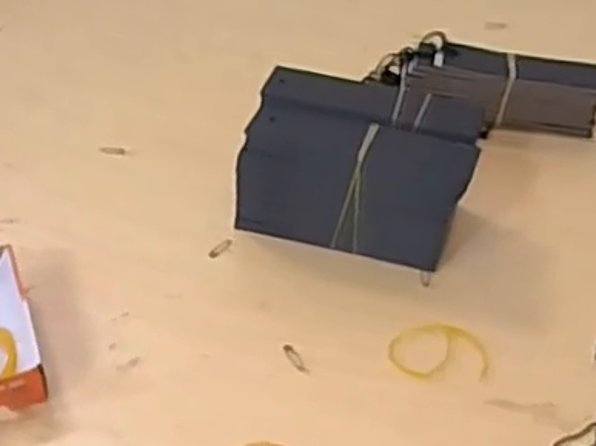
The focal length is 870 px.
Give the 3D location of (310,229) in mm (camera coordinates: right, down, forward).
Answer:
(5, 5, 527)

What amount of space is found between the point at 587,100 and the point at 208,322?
30.5 cm

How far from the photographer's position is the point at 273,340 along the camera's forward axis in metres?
0.48

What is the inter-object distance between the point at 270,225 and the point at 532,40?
12.69 inches

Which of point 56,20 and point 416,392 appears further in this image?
point 56,20

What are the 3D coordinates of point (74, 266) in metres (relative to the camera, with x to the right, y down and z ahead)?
(-0.137, 0.027, 0.519)

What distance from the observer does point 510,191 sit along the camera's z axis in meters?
0.58

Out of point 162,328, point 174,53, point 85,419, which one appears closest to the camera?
point 85,419

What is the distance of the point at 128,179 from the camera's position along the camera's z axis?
0.59 m

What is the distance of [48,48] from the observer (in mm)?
728

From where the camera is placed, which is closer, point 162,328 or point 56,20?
point 162,328

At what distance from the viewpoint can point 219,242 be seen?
0.54 m

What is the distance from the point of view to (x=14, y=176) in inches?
22.74

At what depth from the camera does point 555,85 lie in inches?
24.53

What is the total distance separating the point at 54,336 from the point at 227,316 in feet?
0.32

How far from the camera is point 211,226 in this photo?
1.811 feet

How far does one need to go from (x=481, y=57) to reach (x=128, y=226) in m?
0.26

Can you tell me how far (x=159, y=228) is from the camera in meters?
0.55

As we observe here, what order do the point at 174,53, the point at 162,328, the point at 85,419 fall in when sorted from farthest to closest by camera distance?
1. the point at 174,53
2. the point at 162,328
3. the point at 85,419

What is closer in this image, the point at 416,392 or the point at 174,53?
the point at 416,392

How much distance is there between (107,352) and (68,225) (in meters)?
0.12

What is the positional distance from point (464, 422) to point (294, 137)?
0.595 feet

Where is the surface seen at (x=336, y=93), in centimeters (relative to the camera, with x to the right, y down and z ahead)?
(2.0, -7.6, 53.4)
